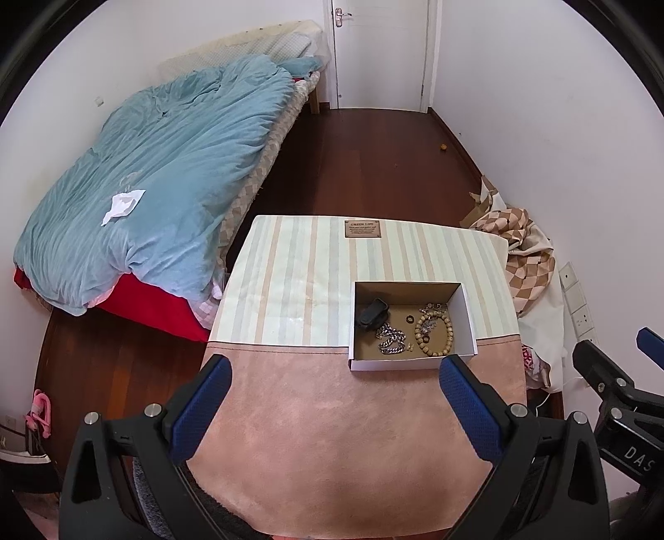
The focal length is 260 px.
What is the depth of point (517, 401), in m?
0.316
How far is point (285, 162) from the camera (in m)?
1.491
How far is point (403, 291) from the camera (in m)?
0.391
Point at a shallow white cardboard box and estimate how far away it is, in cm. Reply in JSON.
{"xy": [464, 313], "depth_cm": 35.2}
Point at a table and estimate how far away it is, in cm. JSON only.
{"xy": [291, 266], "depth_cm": 48.6}
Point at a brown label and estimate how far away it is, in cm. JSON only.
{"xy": [362, 229], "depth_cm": 52.9}
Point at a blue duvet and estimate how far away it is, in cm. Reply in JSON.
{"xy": [158, 175], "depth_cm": 44.0}
